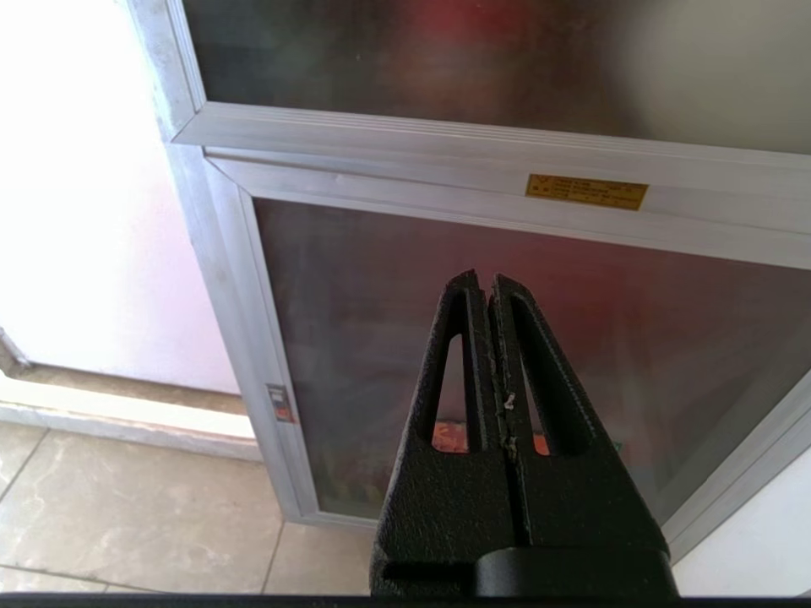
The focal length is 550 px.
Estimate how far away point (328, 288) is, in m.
0.540
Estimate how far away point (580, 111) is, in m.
0.380
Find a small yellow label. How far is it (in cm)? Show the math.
Location: (603, 192)
Edge pixels: (527, 186), (643, 197)
Apparent size = sqrt((643 - 527)^2 + (197 - 186)^2) = 117 px
True size ≈ 8.7 cm
Depth = focal length * true size / apparent size = 550 * 8.7 / 117 = 40.9 cm
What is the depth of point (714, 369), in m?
0.544
